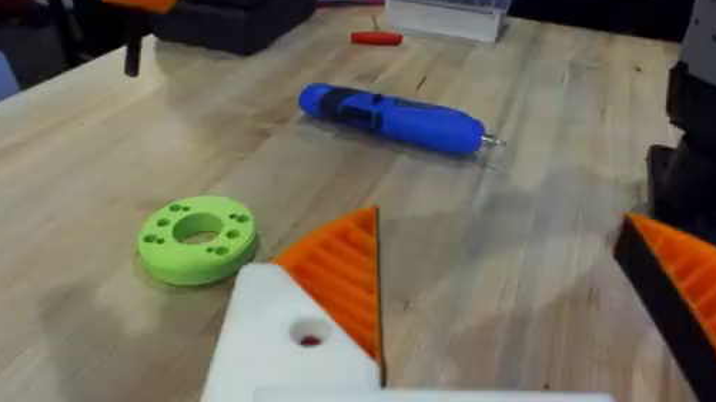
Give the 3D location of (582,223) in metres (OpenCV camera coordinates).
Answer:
(0.200, 0.020, 0.454)

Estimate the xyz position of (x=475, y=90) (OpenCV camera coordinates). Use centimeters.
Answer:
(15.3, -14.3, 66.9)

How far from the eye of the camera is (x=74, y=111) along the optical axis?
1.952 feet

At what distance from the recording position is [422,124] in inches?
20.49

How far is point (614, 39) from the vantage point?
83.8 centimetres

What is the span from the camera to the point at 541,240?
0.435 metres

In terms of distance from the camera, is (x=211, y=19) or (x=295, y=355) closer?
(x=295, y=355)

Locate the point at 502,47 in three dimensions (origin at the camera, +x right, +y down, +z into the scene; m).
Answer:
(0.223, -0.236, 0.794)

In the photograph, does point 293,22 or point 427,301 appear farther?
point 293,22

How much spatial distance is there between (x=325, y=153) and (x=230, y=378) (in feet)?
1.401

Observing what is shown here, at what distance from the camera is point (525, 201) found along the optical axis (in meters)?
0.478

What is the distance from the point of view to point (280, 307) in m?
0.141

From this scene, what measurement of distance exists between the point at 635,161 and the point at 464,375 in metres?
0.344

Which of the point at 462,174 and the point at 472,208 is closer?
the point at 472,208

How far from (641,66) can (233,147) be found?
60.0 cm

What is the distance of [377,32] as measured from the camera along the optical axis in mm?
789

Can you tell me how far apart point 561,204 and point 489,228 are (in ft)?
0.269

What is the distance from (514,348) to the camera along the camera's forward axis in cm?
34.5

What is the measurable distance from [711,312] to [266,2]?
2.273 ft

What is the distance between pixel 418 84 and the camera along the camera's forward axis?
2.219 feet

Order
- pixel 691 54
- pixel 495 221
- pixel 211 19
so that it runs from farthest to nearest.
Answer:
pixel 211 19
pixel 495 221
pixel 691 54

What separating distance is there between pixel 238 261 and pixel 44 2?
10.817 feet

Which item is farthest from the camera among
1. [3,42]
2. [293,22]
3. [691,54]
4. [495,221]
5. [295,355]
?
[3,42]
